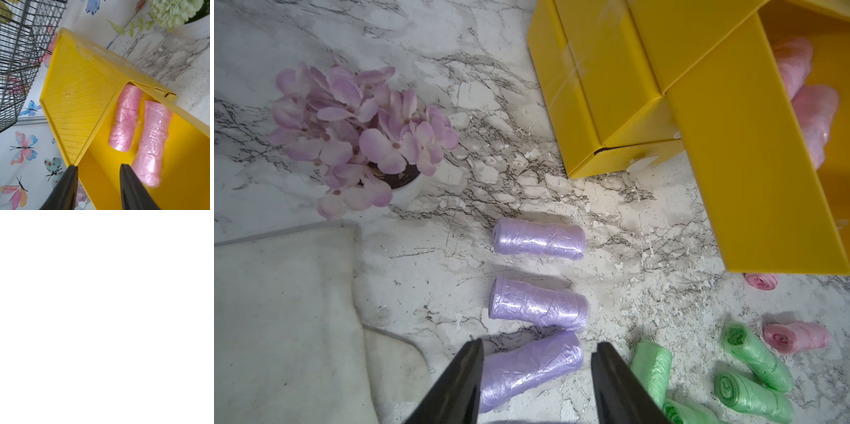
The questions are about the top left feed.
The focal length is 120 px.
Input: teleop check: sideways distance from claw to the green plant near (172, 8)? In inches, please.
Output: 3.6 inches to the right
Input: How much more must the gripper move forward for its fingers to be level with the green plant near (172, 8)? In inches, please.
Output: 4.8 inches
